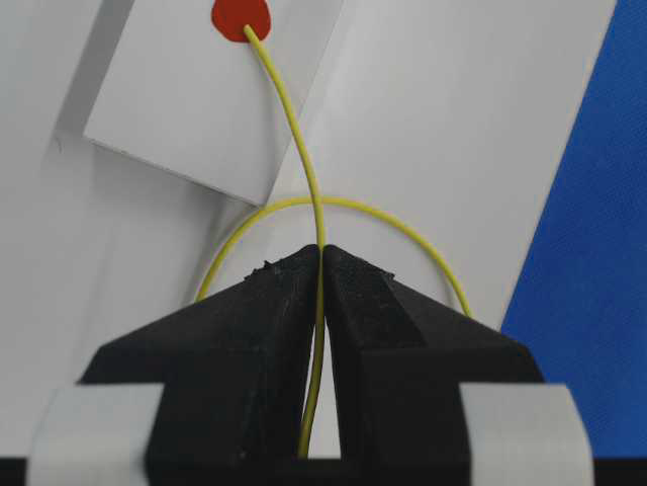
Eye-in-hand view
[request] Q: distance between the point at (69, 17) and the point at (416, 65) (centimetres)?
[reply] 11 centimetres
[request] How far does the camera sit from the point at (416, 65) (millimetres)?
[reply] 211 millimetres
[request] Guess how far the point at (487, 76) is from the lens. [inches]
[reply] 8 inches
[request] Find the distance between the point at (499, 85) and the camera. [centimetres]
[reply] 22 centimetres
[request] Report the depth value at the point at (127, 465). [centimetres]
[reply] 6 centimetres
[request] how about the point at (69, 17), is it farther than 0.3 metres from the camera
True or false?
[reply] False
